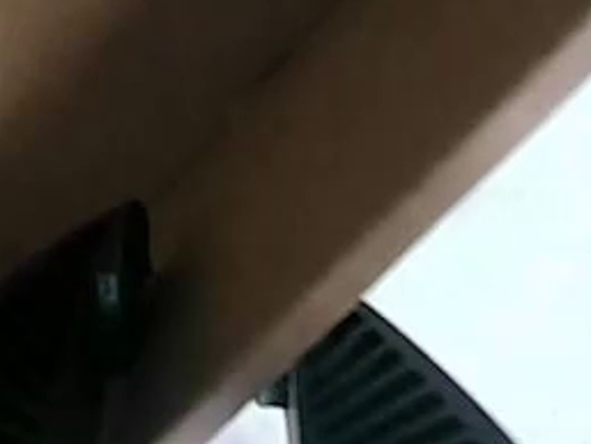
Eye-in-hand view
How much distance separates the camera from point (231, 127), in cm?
about 16 cm

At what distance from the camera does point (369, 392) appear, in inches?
about 4 in

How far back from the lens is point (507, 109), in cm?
about 10 cm

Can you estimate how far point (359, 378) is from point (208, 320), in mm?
about 22 mm

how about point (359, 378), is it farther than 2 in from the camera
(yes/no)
yes

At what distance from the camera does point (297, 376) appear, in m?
about 0.11 m

